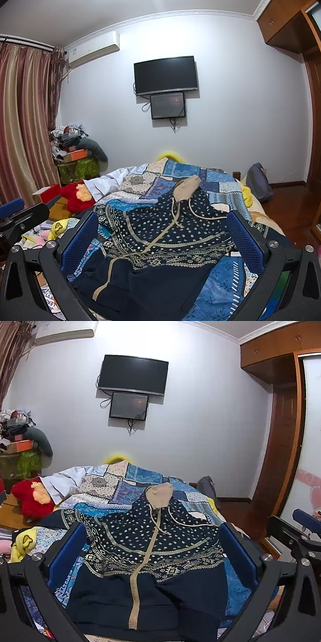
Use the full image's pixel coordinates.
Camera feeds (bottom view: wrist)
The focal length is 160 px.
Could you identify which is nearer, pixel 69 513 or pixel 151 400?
pixel 69 513

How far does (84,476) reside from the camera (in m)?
0.953

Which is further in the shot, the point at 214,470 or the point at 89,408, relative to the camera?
the point at 214,470

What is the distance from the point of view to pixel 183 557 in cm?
44.8

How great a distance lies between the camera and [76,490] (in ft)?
2.715

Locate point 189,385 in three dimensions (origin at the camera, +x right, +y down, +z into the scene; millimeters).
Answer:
(373, -1184, 1668)

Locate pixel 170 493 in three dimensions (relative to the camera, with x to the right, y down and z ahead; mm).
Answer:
(51, 59, 788)

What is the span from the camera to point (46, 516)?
516 millimetres

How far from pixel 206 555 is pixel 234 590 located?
165 millimetres

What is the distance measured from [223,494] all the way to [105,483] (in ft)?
6.300

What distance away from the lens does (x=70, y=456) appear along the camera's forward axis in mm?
1701

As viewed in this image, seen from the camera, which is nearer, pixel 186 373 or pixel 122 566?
pixel 122 566

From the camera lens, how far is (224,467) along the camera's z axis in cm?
216.0

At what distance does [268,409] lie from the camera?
1975 millimetres

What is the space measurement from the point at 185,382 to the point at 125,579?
1998mm

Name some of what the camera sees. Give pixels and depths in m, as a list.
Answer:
- red plush toy (30, 500): 0.553 m
- dark television (132, 375): 1.460 m
- navy hooded jacket (149, 557): 0.448 m
- patchwork quilt (126, 479): 1.040 m

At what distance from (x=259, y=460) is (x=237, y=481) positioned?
567 millimetres

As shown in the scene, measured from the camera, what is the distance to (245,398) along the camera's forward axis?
184.9cm
